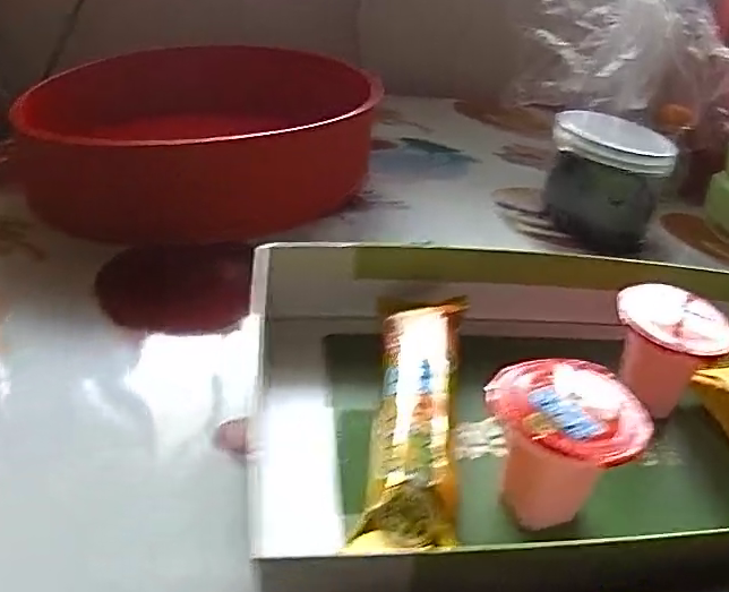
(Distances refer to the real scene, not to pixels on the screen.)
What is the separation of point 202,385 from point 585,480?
0.461 ft

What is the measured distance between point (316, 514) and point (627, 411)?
10.0cm

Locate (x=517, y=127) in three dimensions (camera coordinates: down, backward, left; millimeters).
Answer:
(-139, -544, -120)

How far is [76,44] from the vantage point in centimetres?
53.8

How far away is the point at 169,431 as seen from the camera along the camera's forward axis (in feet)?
0.76

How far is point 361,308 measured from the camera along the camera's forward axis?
0.29m

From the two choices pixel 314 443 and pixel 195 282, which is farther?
pixel 195 282

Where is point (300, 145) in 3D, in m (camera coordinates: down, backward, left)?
(-0.074, -0.332, 0.031)

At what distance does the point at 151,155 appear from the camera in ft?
1.00

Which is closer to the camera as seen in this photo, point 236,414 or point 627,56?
point 236,414

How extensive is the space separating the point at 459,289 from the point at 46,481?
176mm

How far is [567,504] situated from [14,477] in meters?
0.18

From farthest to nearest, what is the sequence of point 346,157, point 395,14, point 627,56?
1. point 395,14
2. point 627,56
3. point 346,157

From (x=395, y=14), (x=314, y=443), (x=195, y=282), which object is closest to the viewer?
(x=314, y=443)

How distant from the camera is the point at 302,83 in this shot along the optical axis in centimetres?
47.1

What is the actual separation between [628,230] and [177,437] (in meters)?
0.28

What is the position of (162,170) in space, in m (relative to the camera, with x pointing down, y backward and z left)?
(-0.061, -0.311, 0.093)

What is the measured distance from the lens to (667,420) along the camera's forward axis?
0.26 metres

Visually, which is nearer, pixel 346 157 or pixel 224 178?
pixel 224 178

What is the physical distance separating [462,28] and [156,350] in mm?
433

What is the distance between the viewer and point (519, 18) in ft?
1.62

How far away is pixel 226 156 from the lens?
31.5 cm

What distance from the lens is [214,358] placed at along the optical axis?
265mm
